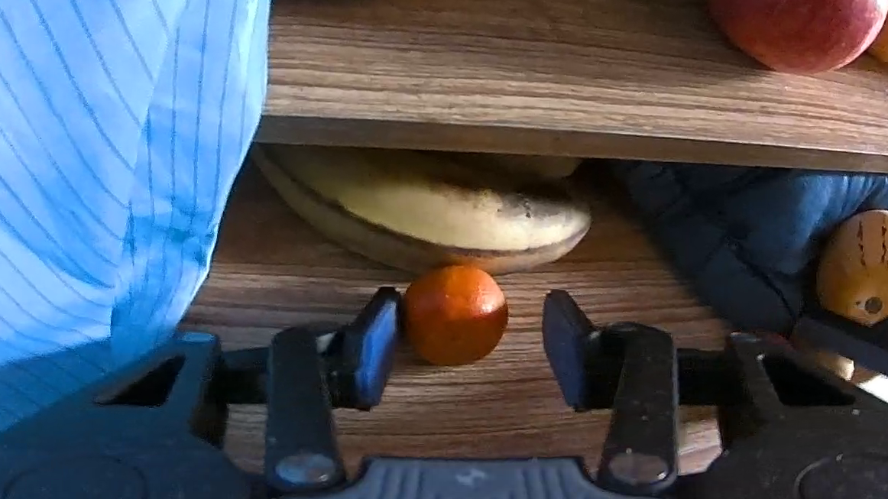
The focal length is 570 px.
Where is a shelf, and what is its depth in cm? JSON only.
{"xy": [544, 80], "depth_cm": 14.1}
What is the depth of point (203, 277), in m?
0.147
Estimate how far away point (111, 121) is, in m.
0.075
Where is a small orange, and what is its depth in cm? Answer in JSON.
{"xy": [456, 313], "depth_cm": 14.8}
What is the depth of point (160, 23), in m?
0.075
